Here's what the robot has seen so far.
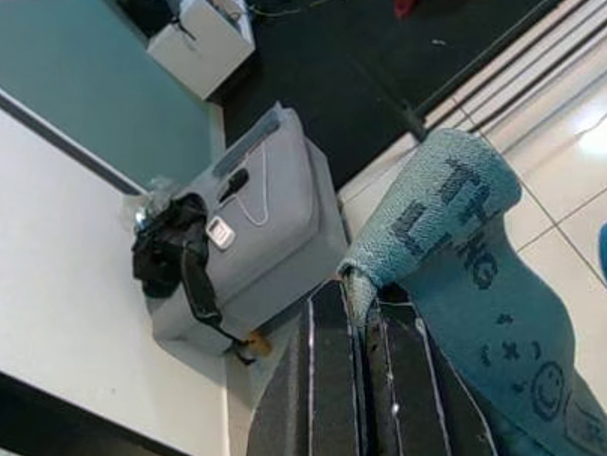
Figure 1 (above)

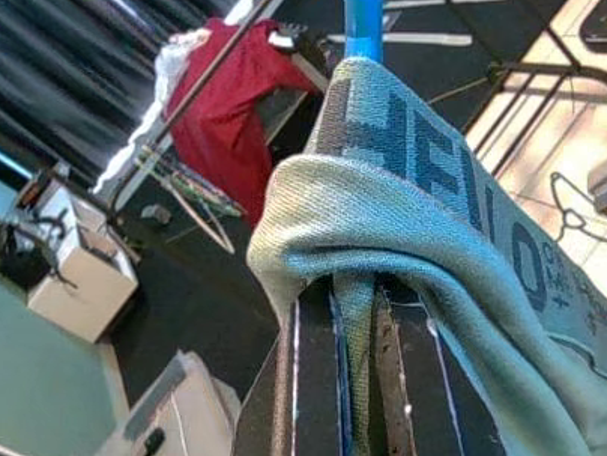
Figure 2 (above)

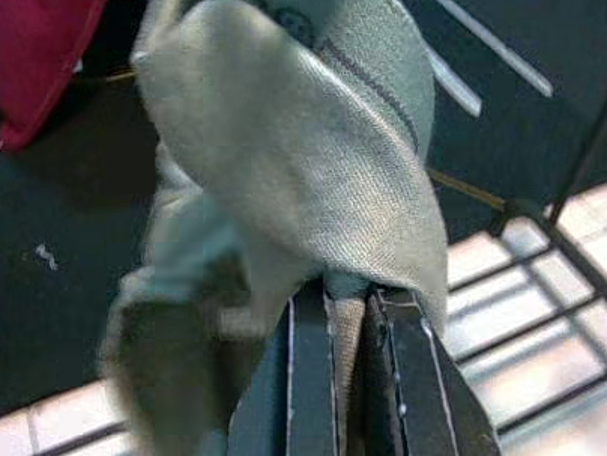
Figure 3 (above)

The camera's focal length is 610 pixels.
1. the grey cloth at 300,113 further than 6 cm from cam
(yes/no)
yes
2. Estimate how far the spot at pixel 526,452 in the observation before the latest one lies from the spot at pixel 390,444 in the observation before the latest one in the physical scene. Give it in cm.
6.0
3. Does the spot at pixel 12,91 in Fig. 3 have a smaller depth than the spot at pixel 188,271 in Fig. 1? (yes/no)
yes
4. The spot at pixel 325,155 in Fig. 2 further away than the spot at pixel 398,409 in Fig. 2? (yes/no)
yes
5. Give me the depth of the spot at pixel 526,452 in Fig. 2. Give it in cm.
12.3
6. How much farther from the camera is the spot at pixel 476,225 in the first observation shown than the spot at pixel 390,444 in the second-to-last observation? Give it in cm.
3.3
